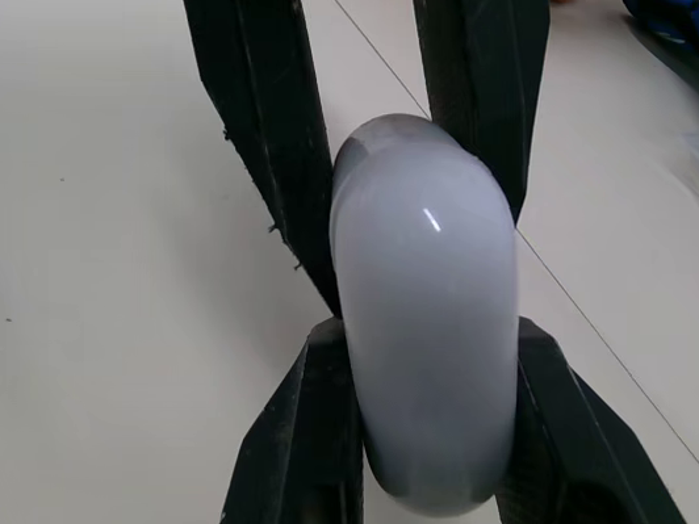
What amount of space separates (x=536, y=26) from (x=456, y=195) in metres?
0.034

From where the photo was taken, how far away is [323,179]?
8.0 cm

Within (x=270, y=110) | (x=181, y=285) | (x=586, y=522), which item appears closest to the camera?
(x=586, y=522)

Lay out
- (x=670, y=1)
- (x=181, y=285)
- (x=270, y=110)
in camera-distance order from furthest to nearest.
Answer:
(x=670, y=1) > (x=181, y=285) > (x=270, y=110)

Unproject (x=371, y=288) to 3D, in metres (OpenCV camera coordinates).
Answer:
(0.003, 0.003, 0.060)

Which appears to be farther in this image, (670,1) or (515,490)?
(670,1)

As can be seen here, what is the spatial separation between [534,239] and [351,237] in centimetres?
24.2

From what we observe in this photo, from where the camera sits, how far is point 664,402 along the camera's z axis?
9.53 inches

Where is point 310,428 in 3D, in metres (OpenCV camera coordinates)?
(-0.005, 0.020, 0.061)

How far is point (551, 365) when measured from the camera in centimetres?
6.9

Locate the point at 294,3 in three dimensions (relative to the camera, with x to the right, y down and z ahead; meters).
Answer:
(-0.008, -0.039, 0.078)

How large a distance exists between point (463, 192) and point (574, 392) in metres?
0.030

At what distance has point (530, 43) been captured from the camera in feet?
0.244

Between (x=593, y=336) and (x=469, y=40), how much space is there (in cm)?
22.1

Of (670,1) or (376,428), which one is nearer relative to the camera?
(376,428)

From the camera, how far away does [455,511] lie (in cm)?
6.8

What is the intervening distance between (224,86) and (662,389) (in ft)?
0.855

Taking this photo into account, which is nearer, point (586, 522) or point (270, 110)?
point (586, 522)

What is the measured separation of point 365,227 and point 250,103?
31 millimetres

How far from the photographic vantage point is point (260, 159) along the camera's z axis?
7.9 cm

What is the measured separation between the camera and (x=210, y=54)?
0.257ft

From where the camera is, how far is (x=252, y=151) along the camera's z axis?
0.261 ft

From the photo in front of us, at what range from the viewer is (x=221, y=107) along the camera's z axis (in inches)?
3.13
